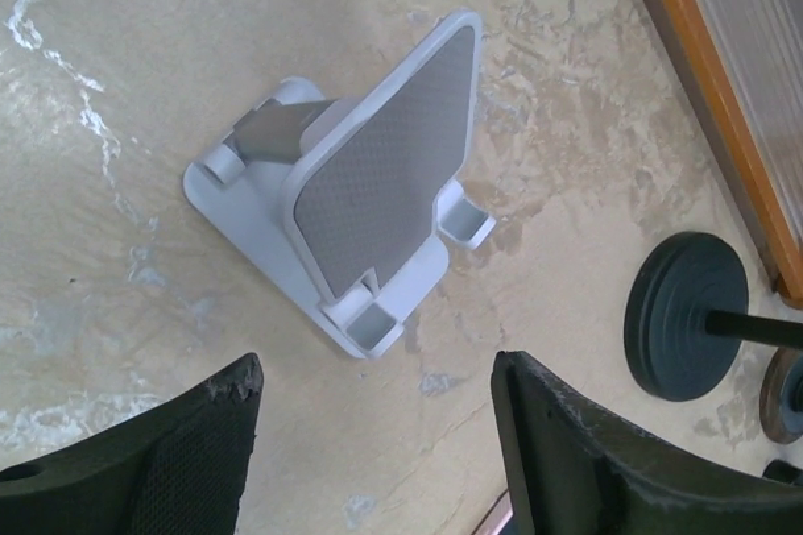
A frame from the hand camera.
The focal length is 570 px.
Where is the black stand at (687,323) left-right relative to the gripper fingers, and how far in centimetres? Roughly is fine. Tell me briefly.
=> Just about 17 cm right.
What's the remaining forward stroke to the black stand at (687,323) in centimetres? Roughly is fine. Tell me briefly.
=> Around 13 cm forward.
